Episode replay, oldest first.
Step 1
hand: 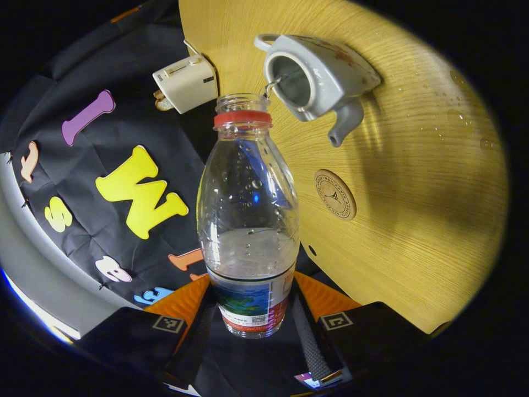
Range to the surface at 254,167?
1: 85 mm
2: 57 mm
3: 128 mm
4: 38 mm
1
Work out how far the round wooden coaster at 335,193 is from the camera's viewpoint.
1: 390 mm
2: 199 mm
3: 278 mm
3
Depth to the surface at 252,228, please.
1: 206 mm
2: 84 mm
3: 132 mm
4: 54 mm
2
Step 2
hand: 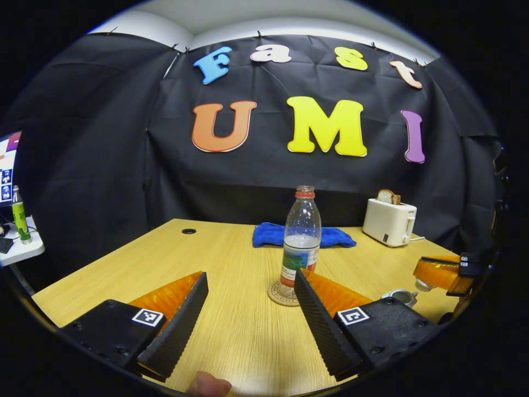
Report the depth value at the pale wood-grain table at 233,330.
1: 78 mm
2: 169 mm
2
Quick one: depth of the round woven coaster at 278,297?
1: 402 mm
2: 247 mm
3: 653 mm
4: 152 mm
2
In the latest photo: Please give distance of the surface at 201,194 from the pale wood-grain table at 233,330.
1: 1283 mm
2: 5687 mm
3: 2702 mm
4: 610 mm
4
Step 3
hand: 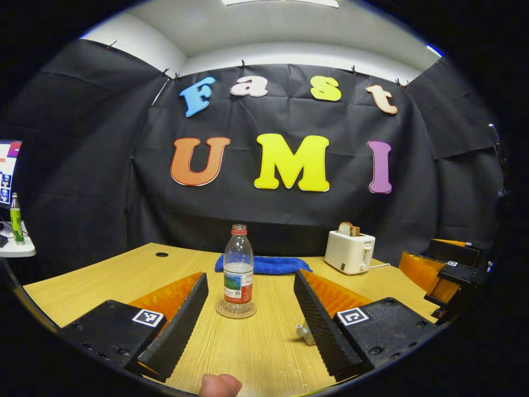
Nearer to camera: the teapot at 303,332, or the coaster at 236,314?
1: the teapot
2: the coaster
1
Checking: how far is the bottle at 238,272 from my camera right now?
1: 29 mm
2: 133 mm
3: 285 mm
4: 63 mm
3
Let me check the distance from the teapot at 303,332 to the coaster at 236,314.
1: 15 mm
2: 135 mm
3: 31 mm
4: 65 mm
2
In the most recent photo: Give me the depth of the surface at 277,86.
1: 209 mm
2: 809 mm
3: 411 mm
2
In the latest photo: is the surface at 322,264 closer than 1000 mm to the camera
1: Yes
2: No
1
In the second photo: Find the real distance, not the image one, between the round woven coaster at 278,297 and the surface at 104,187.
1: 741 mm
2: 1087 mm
1
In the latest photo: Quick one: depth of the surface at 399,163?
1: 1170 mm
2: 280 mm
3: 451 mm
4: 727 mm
4
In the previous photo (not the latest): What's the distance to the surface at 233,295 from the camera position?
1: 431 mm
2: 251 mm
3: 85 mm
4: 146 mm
2
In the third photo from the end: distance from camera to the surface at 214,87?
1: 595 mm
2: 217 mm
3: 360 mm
3
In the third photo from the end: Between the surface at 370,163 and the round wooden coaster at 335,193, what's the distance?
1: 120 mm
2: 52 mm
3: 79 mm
1
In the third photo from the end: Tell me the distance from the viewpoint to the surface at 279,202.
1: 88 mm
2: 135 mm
1
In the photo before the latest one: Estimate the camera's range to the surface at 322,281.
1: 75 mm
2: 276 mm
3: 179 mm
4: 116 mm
4
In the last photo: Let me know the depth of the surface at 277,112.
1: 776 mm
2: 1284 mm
1
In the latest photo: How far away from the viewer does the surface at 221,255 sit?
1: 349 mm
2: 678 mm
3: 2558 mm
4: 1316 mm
2
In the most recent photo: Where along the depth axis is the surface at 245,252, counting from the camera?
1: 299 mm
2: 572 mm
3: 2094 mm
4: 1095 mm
1
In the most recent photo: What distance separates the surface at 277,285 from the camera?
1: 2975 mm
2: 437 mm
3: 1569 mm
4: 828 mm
2
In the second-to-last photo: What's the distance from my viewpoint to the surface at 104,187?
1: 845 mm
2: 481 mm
2
